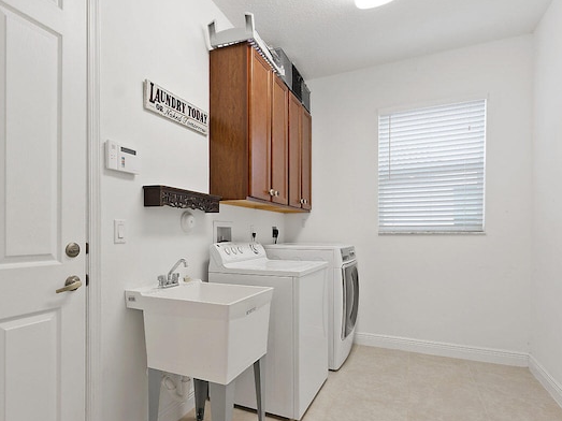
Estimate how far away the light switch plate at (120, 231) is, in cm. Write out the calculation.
Opposite edges: (119, 219), (120, 243)
Real size ~ 11.5 cm
Size in the image = sqrt((120 - 119)**2 + (243 - 219)**2) = 24 px
Focal length ~ 330 px
Depth = focal length * real size / size in the image = 330 * 11.5 / 24 = 158.1 cm
